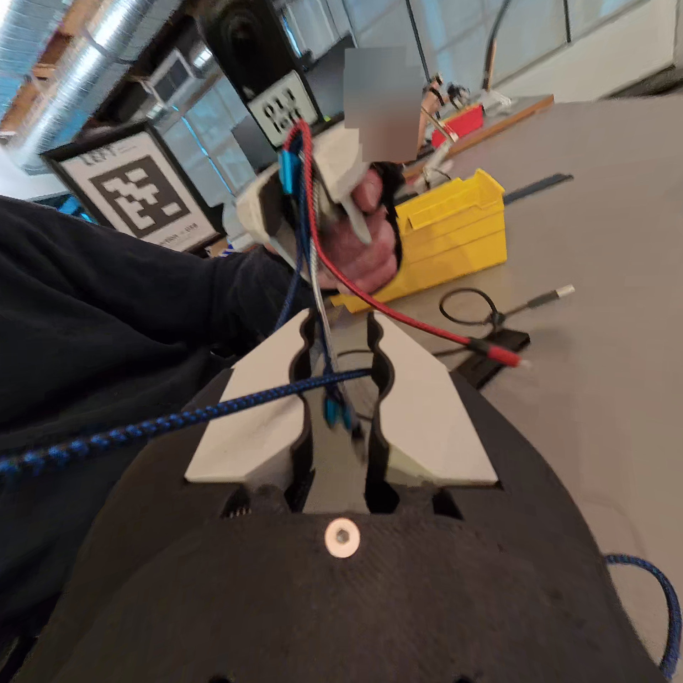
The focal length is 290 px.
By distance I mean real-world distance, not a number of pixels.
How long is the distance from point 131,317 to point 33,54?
389.9cm

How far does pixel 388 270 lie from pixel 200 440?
18.5 cm

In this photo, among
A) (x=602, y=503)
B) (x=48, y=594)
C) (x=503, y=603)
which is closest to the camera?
(x=503, y=603)

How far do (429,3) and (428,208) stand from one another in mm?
4910

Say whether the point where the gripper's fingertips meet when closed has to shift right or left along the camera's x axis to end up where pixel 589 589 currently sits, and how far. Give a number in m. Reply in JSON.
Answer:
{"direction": "right", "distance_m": 0.040}

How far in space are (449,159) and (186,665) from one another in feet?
6.088

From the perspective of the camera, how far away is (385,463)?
0.072m

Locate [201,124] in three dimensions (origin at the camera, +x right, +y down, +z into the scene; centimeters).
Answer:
(-227.0, -350.7, 463.5)

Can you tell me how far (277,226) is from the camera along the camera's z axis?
0.427 ft

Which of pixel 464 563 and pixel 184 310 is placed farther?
pixel 184 310

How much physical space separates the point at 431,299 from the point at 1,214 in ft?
1.699

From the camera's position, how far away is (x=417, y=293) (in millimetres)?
481

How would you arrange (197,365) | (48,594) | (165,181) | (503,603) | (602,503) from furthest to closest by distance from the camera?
(165,181), (197,365), (48,594), (602,503), (503,603)

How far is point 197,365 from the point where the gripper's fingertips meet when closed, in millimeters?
333

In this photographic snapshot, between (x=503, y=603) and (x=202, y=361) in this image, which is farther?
(x=202, y=361)

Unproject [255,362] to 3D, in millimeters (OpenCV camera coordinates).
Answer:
(-29, 7, 97)

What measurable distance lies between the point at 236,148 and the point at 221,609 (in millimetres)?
5825

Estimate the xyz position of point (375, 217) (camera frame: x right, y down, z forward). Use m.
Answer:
(0.023, -0.085, 0.196)

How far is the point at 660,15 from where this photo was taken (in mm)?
3074

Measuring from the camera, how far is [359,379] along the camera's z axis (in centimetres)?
37.4

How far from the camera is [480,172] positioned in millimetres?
491

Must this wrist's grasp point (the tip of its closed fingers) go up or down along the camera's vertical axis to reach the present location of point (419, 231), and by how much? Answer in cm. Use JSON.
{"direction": "up", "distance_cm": 14.3}

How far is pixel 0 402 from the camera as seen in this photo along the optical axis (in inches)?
10.00

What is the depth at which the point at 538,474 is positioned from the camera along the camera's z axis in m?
0.064

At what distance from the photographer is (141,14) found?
8.289ft

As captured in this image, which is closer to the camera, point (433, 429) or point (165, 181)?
point (433, 429)

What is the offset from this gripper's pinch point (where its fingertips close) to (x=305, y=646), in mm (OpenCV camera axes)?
(-5, 56, -114)
